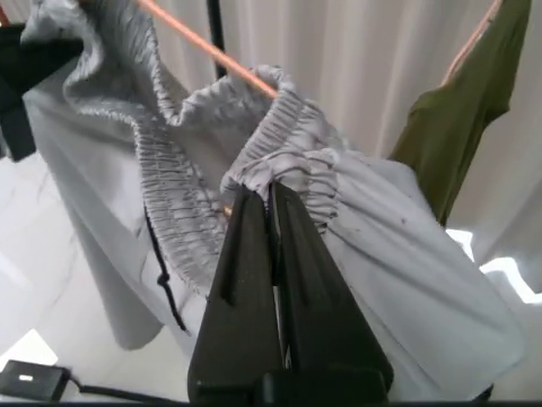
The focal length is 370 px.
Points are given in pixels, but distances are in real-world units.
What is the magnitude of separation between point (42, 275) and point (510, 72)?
152.0cm

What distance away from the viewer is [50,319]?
1211mm

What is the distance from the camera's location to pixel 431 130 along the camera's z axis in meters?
0.446

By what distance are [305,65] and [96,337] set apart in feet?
3.915

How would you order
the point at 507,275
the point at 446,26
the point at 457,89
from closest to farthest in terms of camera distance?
1. the point at 457,89
2. the point at 446,26
3. the point at 507,275

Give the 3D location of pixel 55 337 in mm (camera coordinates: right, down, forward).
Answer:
(-729, 455, 1168)

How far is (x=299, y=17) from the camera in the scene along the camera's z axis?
1208mm

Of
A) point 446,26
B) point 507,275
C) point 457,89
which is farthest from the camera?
point 507,275

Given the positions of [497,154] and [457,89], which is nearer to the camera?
[457,89]

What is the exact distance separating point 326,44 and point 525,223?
0.839 metres

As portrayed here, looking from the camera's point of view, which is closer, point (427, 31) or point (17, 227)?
point (427, 31)

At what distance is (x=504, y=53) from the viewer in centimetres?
40.4

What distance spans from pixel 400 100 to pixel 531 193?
0.463 m

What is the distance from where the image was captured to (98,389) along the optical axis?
1.025m

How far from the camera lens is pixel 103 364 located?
1116 millimetres

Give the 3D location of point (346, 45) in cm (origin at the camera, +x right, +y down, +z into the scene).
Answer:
(23.6, -50.3, 119.0)

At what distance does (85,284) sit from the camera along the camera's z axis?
4.299ft

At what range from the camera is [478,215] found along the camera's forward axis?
1.293 m

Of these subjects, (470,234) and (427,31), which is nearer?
(427,31)

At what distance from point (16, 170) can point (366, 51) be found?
1.707m

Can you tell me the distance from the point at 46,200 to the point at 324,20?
54.70 inches

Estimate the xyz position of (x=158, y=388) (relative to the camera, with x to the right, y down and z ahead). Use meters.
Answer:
(-0.338, 0.555, 1.067)

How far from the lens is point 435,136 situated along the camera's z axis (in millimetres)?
451
